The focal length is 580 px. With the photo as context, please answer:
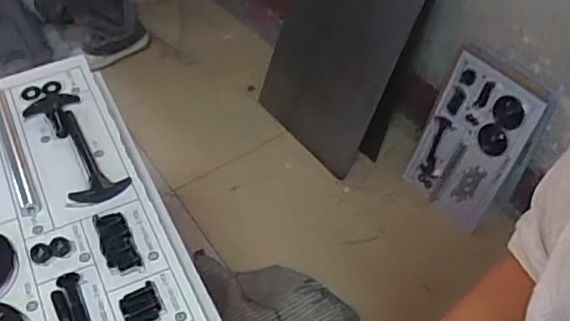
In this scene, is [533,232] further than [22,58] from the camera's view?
No

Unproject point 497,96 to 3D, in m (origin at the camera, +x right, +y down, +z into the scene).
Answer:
(0.468, -0.141, 1.307)

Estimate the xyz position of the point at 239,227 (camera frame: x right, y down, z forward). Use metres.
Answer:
(-0.115, 0.169, 1.463)

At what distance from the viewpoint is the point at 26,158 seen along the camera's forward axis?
0.564 meters

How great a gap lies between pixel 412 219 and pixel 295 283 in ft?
1.298

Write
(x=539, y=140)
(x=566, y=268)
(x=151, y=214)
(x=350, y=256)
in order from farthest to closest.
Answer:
(x=350, y=256), (x=539, y=140), (x=151, y=214), (x=566, y=268)

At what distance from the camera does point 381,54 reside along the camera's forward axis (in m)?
1.395

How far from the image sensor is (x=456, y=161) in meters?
1.431

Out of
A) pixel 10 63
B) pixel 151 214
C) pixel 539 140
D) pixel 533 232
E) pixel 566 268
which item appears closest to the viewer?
pixel 566 268

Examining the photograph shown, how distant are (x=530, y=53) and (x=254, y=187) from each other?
28.81 inches

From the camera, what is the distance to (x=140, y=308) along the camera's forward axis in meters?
0.457

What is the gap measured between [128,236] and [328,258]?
37.68 inches

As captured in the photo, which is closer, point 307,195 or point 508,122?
point 508,122

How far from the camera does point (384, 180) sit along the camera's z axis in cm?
155.2

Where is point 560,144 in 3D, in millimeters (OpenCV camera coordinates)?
(583, -33, 1262)

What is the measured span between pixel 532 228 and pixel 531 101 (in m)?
0.905

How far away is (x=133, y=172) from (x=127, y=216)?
1.93 inches

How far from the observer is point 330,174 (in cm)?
152.3

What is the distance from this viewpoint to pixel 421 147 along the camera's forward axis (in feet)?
4.954

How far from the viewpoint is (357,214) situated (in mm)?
1476

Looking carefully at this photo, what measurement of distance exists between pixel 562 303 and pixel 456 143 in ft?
3.808

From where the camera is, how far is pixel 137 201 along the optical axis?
536 millimetres

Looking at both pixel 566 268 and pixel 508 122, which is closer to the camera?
pixel 566 268
